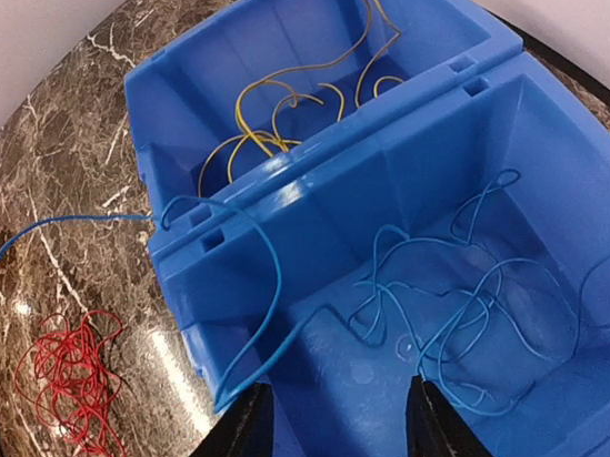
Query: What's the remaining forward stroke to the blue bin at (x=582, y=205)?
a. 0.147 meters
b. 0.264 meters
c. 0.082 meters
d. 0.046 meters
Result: c
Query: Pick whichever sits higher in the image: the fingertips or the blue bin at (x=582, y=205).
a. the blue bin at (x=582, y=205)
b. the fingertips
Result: a
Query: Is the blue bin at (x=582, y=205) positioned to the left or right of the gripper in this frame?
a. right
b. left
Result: a
